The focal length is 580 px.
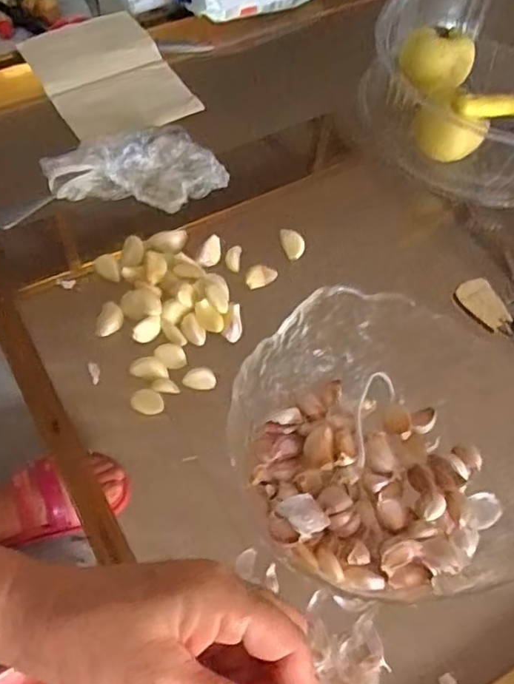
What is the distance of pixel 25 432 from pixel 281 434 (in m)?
0.59

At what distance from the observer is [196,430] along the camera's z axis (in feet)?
2.74

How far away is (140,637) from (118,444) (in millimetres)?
632

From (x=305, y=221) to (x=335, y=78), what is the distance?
0.756 ft

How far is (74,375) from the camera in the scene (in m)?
0.85

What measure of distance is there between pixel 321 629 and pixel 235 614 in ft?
0.47

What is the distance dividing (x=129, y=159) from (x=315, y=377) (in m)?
0.26

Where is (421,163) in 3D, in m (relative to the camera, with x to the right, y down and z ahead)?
(0.150, -0.164, 0.552)

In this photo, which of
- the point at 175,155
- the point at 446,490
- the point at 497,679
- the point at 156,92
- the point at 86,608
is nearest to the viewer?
the point at 86,608

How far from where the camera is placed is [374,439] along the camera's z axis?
0.39 metres

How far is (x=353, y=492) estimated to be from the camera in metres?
0.38

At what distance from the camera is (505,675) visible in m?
0.70

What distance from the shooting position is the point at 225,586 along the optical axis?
23.3 centimetres

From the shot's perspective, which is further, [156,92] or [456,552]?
[156,92]

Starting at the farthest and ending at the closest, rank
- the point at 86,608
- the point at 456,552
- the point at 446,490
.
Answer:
the point at 446,490 > the point at 456,552 > the point at 86,608

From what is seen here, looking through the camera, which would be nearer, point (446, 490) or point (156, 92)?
point (446, 490)

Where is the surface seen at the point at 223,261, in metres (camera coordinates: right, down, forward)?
(-0.029, -0.064, 0.474)

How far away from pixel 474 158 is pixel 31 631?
1.645 feet

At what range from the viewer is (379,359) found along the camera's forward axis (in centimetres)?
42.2

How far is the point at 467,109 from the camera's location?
1.579 ft

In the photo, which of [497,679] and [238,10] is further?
[497,679]

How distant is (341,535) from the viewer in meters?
0.36

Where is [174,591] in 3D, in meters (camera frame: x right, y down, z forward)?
(-0.034, 0.102, 0.227)
